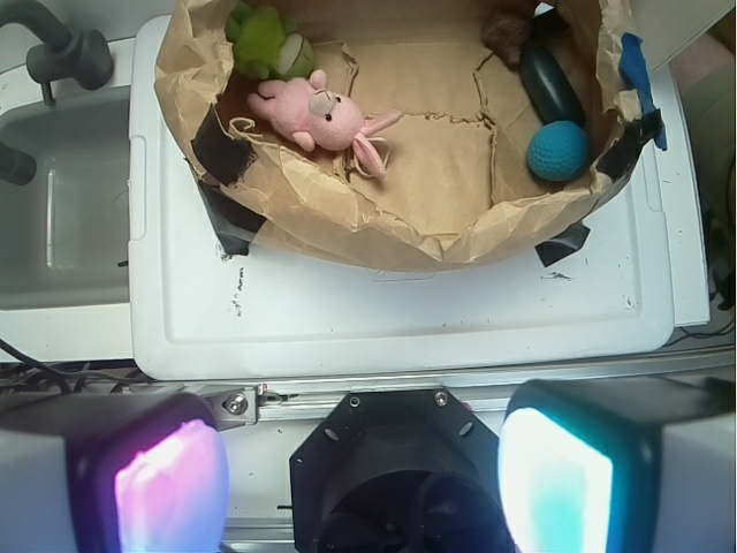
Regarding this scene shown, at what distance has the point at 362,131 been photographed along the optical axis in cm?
25.5

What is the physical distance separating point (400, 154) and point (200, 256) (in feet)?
0.546

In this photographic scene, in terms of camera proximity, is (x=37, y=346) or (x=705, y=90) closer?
(x=37, y=346)

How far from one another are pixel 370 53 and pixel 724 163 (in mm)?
426

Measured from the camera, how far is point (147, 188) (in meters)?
0.286

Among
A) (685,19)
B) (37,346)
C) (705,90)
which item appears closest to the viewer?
(685,19)

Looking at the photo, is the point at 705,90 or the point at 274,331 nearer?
the point at 274,331

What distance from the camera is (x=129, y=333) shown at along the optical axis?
0.286 meters

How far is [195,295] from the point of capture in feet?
0.920

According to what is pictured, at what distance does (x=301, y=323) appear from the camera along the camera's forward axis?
276 mm

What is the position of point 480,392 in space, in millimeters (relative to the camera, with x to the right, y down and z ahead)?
(93, 78, 268)

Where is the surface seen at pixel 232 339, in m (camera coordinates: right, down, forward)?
(-0.086, 0.042, 0.277)

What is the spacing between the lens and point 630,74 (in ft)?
0.567

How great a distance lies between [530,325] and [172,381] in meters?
0.266

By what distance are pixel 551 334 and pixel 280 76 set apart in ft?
0.874

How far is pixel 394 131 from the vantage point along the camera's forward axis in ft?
0.926

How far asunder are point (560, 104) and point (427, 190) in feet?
0.374

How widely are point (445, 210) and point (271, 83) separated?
0.153 metres

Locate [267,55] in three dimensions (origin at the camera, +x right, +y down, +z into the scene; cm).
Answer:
(-5.6, -15.3, 25.1)

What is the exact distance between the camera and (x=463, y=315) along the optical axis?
10.71 inches

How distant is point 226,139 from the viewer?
0.163 m

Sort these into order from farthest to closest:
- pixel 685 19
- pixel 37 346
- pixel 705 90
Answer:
pixel 705 90 > pixel 37 346 > pixel 685 19

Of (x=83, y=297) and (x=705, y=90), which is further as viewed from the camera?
(x=705, y=90)
